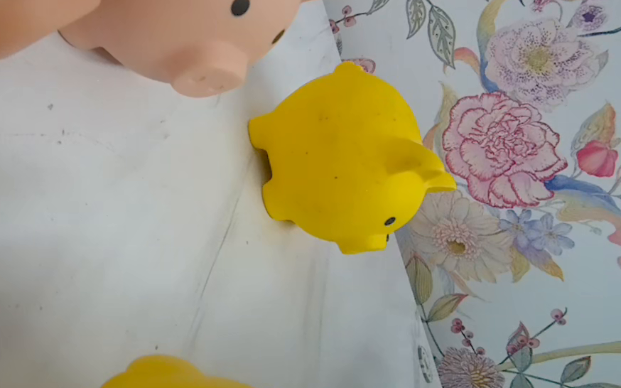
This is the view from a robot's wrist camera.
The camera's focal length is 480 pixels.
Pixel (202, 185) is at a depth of 10.4 inches.
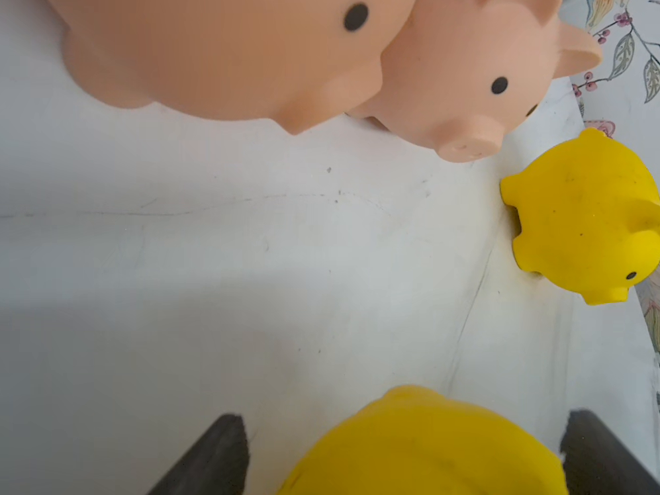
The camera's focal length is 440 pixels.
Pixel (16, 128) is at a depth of 4.8 inches.
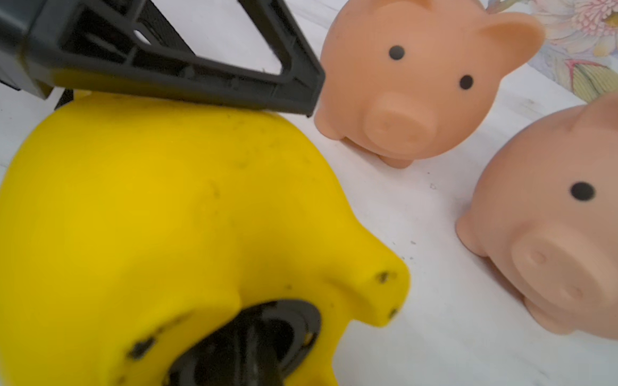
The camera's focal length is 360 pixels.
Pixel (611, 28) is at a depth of 17.2 inches.
